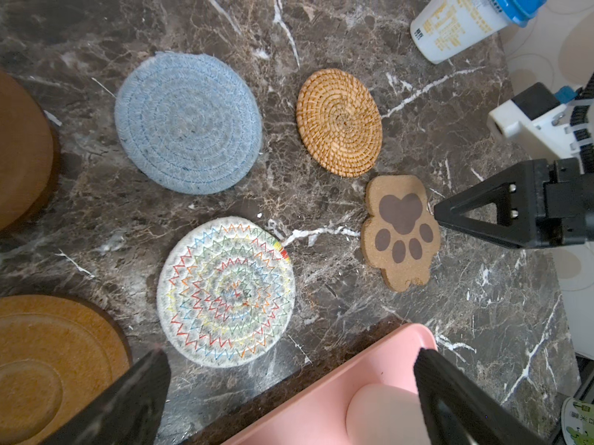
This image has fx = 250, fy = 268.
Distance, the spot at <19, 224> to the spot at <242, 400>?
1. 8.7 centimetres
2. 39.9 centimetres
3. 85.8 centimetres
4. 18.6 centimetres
4. 18.6 centimetres

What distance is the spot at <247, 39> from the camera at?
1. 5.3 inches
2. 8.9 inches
2. 8.9 inches

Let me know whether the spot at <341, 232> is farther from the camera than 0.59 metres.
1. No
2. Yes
1. No

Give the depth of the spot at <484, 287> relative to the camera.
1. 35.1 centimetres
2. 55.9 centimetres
1. 35.1 centimetres

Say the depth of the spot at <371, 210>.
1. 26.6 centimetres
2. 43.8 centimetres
1. 26.6 centimetres

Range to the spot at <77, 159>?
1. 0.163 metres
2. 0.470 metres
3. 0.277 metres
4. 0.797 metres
1. 0.163 metres

